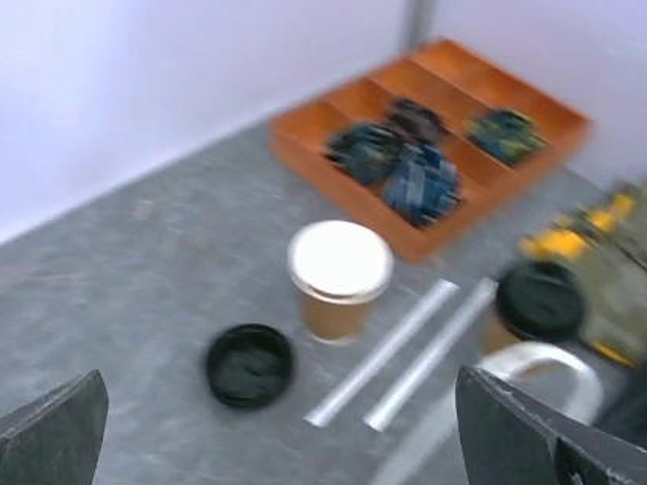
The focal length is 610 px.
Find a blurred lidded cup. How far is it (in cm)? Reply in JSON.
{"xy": [538, 304], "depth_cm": 54.8}
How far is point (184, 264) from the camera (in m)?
0.696
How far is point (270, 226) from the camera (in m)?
0.736
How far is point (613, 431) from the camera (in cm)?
24.8
